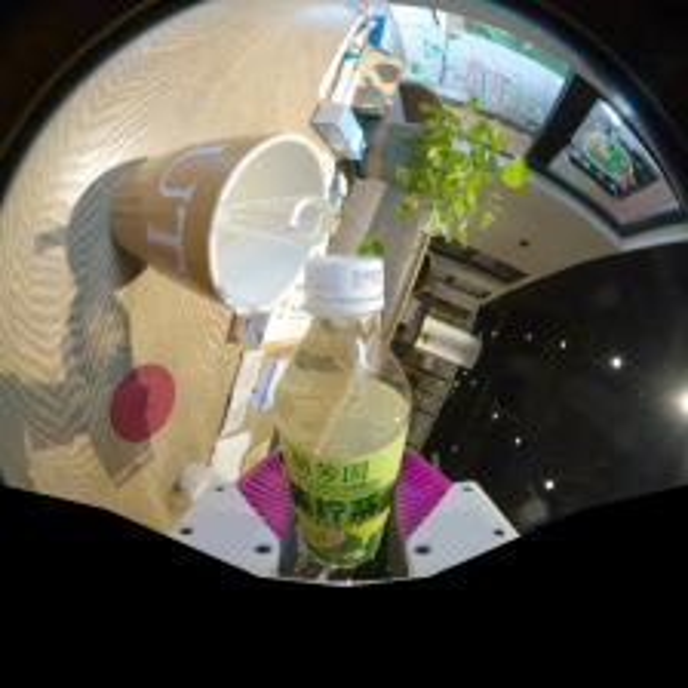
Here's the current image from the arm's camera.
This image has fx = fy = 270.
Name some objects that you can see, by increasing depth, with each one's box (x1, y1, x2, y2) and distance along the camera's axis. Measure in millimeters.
- brown paper cup: [111, 135, 326, 307]; 81 mm
- red round coaster: [111, 366, 175, 442]; 199 mm
- small blue white box: [310, 104, 369, 160]; 245 mm
- white cylinder: [178, 464, 221, 501]; 288 mm
- green potted plant: [356, 101, 528, 255]; 308 mm
- small blue white box: [252, 356, 289, 412]; 433 mm
- white cylinder: [415, 316, 482, 369]; 5024 mm

